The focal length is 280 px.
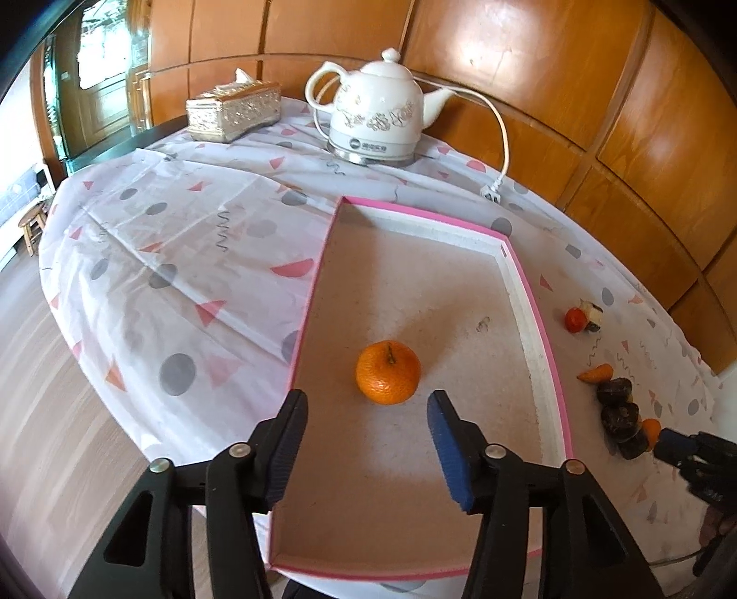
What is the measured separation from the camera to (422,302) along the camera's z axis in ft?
0.774

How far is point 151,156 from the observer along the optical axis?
34.7cm

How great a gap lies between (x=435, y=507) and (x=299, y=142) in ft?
1.729

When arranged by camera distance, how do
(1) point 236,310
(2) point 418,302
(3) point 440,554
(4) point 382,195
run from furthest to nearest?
(4) point 382,195
(2) point 418,302
(1) point 236,310
(3) point 440,554

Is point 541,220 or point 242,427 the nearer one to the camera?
point 242,427

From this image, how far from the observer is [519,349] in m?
0.227

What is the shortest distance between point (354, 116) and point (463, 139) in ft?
0.733

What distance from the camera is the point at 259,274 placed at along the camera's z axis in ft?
0.744

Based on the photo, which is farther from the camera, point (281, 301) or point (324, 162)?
point (324, 162)

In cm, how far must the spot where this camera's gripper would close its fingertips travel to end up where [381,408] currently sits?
5.2

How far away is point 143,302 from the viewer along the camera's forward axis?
0.187 metres

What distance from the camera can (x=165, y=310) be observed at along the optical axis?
0.187m

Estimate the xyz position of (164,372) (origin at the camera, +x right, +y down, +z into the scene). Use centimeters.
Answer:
(-14.3, 3.6, 16.2)

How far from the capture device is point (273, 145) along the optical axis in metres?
0.383

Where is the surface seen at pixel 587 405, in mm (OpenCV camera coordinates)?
(222, 84, 211)

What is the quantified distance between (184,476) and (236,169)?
0.406m

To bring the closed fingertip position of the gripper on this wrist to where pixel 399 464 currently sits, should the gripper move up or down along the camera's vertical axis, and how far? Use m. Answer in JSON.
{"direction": "down", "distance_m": 0.053}

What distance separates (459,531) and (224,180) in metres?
0.439

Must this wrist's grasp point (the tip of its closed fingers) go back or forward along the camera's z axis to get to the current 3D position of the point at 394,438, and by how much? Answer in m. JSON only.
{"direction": "forward", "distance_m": 0.035}

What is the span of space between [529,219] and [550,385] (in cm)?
33.4

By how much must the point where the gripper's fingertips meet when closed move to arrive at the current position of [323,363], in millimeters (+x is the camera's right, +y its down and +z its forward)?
(-29, -6, 57)

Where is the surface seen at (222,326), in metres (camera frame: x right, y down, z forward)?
(-0.106, 0.004, 0.191)

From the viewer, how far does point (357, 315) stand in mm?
215

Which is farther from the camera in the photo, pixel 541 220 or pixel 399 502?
pixel 541 220

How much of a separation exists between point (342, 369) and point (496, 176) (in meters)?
0.452

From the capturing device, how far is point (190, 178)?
1.031 feet

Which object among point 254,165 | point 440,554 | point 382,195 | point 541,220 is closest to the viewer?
point 440,554
